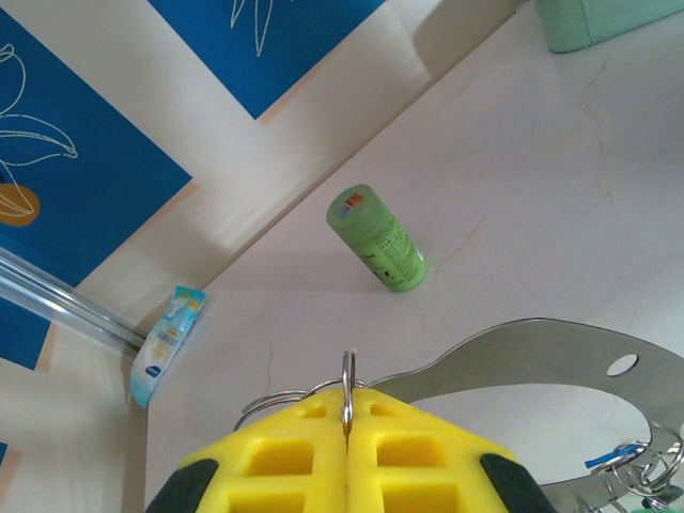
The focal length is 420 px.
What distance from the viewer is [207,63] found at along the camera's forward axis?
0.545m

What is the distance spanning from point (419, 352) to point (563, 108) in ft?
0.980

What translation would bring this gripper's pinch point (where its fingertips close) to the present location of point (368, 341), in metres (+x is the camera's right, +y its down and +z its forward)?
(0.023, 0.047, 0.310)

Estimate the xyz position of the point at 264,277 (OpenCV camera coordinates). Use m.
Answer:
(-0.108, 0.030, 0.581)

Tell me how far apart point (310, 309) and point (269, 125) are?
0.291m

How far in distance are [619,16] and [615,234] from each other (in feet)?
0.890

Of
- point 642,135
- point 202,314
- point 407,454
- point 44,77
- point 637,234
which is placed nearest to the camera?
point 407,454

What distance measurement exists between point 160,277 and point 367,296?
394 mm

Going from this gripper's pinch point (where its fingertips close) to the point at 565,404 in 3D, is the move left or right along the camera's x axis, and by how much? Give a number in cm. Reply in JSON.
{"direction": "right", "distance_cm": 14.5}

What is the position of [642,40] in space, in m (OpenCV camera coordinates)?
(0.309, -0.222, 0.428)

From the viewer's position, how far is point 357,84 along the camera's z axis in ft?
2.053

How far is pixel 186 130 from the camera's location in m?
0.576

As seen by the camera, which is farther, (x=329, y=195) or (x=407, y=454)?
(x=329, y=195)

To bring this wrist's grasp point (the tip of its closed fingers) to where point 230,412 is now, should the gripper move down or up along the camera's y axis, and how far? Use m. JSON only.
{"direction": "down", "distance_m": 0.136}

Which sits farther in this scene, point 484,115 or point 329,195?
point 329,195

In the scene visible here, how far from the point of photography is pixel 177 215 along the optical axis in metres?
0.633

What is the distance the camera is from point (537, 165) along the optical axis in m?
0.411

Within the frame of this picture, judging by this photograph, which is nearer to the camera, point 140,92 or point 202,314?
point 140,92

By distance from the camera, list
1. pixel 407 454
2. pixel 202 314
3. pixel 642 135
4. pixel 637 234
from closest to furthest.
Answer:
pixel 407 454
pixel 637 234
pixel 642 135
pixel 202 314

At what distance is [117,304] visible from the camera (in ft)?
2.200

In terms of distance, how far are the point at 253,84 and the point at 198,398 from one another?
1.368ft

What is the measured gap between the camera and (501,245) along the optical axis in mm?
379

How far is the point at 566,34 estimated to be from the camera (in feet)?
1.531

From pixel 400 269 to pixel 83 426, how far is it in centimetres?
44.6

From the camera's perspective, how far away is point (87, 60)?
19.59 inches

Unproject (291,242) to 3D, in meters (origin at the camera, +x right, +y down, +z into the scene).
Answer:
(-0.073, -0.020, 0.596)

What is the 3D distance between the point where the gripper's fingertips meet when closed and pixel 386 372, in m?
0.287
